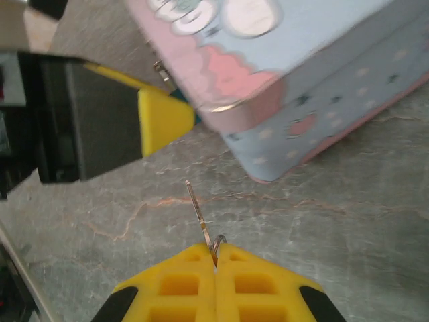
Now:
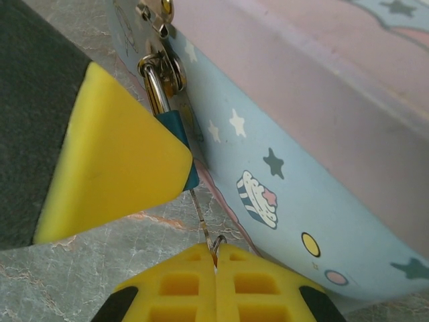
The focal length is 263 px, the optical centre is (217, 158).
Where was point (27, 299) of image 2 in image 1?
[104, 282]
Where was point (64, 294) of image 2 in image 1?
[127, 273]
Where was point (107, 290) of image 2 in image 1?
[155, 261]
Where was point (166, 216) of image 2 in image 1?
[187, 195]
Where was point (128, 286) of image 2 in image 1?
on the gripper
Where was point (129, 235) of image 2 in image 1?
[164, 217]
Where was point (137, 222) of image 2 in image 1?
[168, 206]
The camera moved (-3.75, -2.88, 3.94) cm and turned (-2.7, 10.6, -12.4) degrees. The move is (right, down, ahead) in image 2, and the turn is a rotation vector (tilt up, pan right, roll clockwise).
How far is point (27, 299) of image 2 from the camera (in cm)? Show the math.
In image 1: (104, 282)
Lens distortion: small
With the camera's turn undone = (104, 282) rotated by (2.7, -10.6, 12.4) degrees = (18, 245)
Parallax in y = 245 − 299 = -54 px
Pixels from centre = 245 − 158 = 87 px
Depth = (focal length × move down − pixels from centre × move ahead) / parallax = (263 × (-2.88) − 87 × 3.94) / (-54) = (-757.44 − 342.78) / (-54) = -1100.22 / (-54) = 20.4 cm
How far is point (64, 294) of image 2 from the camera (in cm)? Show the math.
In image 1: (127, 273)
Lens distortion: small
With the camera's turn undone = (127, 273) rotated by (2.7, -10.6, 12.4) degrees = (47, 240)
Parallax in y = 240 − 294 = -54 px
Pixels from centre = 240 − 158 = 82 px
Depth = (focal length × move down − pixels from centre × move ahead) / parallax = (263 × (-2.88) − 82 × 3.94) / (-54) = (-757.44 − 323.08) / (-54) = -1080.52 / (-54) = 20.0 cm
